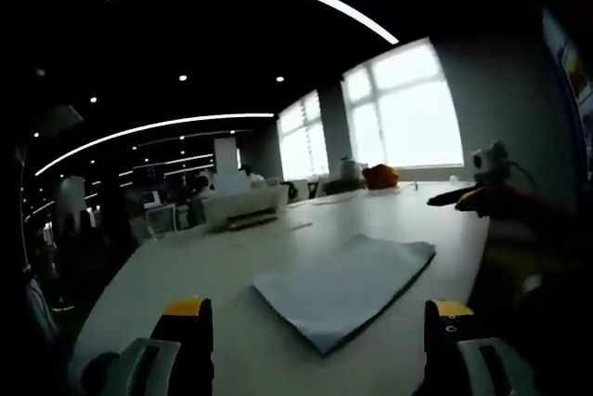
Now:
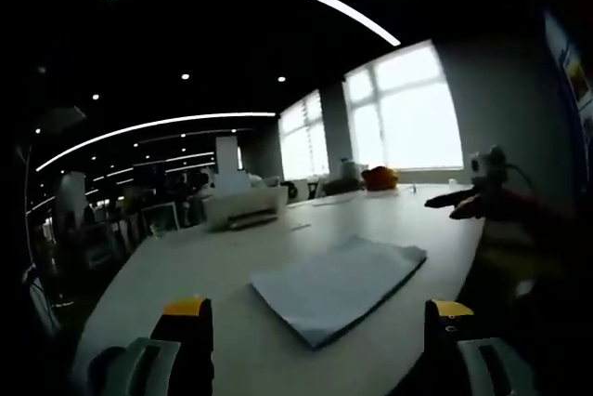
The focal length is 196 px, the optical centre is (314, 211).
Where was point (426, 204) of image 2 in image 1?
[429, 203]
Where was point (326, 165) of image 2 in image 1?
[325, 164]
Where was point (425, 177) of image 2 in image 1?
[426, 174]
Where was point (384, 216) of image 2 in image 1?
[387, 214]
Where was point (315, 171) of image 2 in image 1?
[315, 171]
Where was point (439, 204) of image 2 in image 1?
[442, 202]
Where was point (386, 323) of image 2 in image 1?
[397, 323]
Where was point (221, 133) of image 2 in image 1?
[219, 135]
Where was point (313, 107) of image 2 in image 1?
[311, 107]
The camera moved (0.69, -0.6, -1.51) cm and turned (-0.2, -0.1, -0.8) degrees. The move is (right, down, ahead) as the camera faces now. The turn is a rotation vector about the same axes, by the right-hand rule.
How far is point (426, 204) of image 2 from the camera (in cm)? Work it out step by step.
In image 1: (429, 203)
Lens distortion: too large to triangulate
Depth by eye ≈ 38.1 cm
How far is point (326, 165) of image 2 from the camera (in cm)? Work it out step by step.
In image 1: (325, 164)
Lens distortion: small
Without the rotation = (325, 164) rotated by (0.2, 0.1, 0.8) degrees = (326, 163)
Disparity in y = 163 − 165 = -2 px, too small to triangulate
Depth by eye ≈ 365.9 cm
